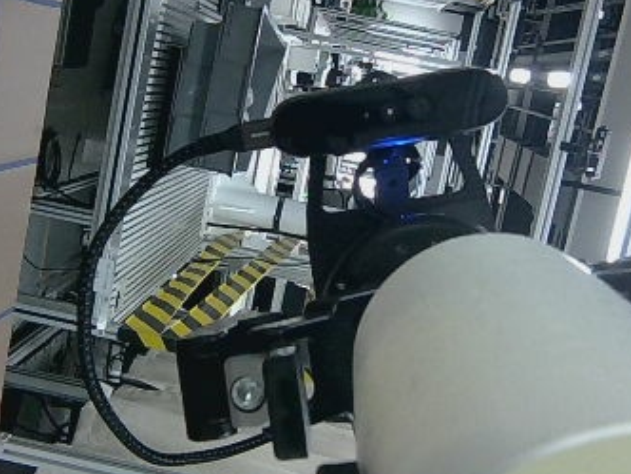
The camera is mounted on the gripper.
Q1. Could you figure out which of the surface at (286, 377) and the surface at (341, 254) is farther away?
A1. The surface at (341, 254).

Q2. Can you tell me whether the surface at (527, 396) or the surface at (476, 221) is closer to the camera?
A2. The surface at (527, 396).

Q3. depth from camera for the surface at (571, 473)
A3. 15.9 cm.

